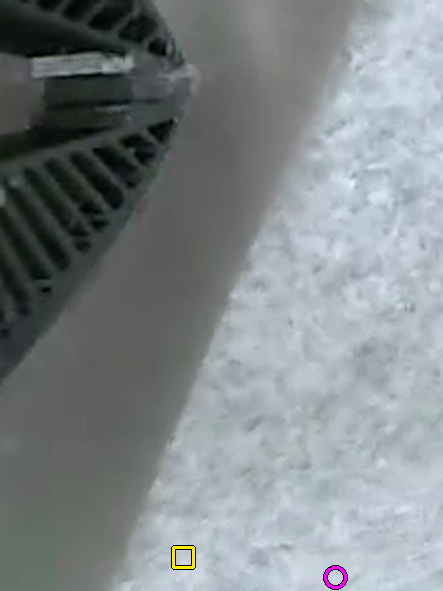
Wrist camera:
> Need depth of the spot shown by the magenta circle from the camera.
18.8 cm
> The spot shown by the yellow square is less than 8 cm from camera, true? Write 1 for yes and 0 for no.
0
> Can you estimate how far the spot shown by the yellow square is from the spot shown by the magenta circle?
2.8 cm
